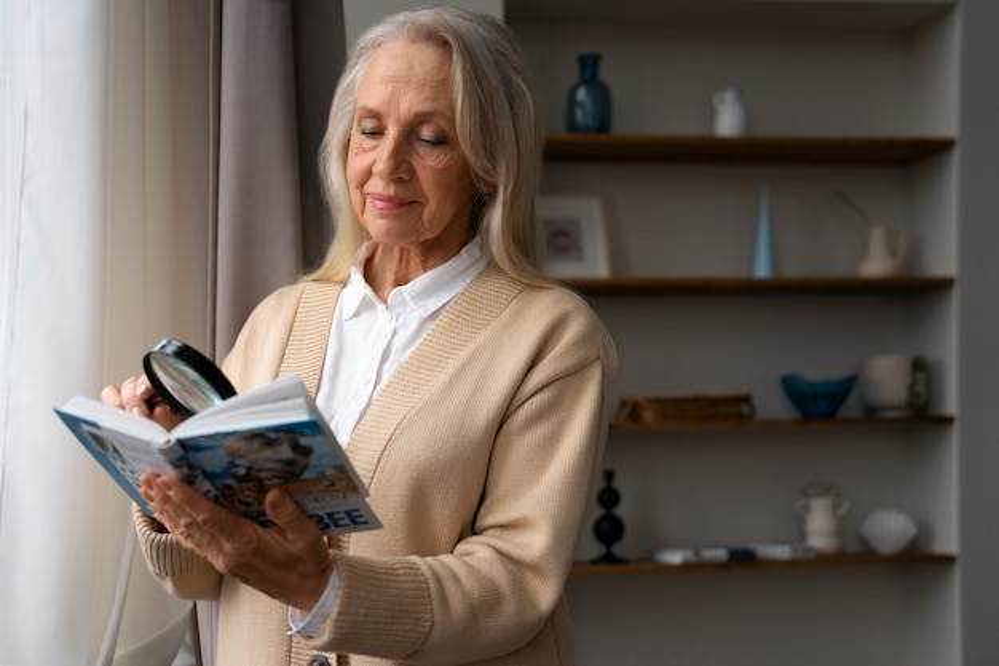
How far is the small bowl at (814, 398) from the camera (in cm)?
404.3
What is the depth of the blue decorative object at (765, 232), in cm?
405.5
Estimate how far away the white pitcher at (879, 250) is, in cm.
409.0
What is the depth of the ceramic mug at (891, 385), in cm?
403.1
